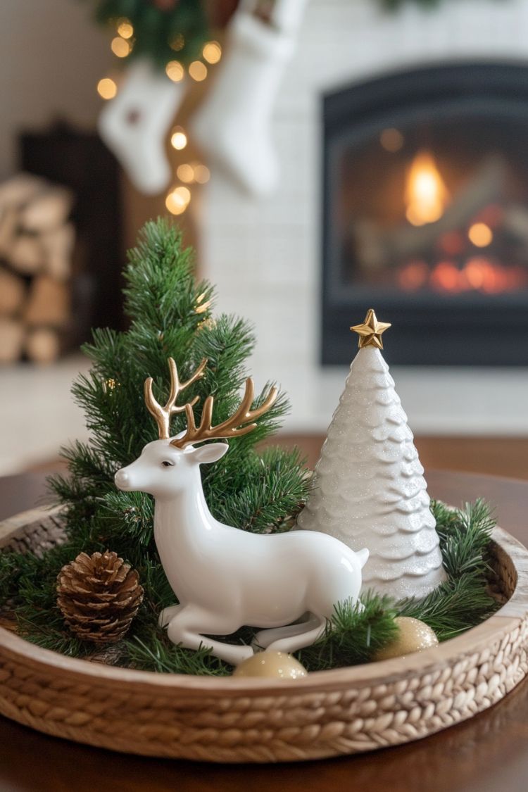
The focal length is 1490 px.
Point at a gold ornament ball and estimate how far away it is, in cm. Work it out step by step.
Pixel: (272, 666)
Edges: (237, 665), (305, 669)
Apparent span = sqrt((305 - 237)^2 + (669 - 665)^2) = 68 px
True span ≈ 4.7 cm
Distance from the camera = focal length * true span / apparent span = 1490 * 4.7 / 68 = 103.0 cm
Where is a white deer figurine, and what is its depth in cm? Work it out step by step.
Pixel: (227, 552)
Edges: (146, 381), (298, 648)
Apparent span = sqrt((298 - 146)^2 + (648 - 381)^2) = 307 px
True span ≈ 22.4 cm
Distance from the camera = focal length * true span / apparent span = 1490 * 22.4 / 307 = 108.7 cm
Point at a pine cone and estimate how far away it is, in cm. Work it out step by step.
Pixel: (98, 596)
Edges: (93, 552), (105, 643)
Apparent span = sqrt((105 - 93)^2 + (643 - 552)^2) = 92 px
True span ≈ 6.8 cm
Distance from the camera = focal length * true span / apparent span = 1490 * 6.8 / 92 = 110.1 cm
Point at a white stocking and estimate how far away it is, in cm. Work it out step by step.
Pixel: (142, 125)
Edges: (141, 191), (144, 60)
Apparent span = sqrt((144 - 141)^2 + (191 - 60)^2) = 131 px
True span ≈ 30.2 cm
Distance from the camera = focal length * true span / apparent span = 1490 * 30.2 / 131 = 343.5 cm
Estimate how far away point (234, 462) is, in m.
1.22
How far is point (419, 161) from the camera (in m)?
3.61
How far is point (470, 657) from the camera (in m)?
1.00
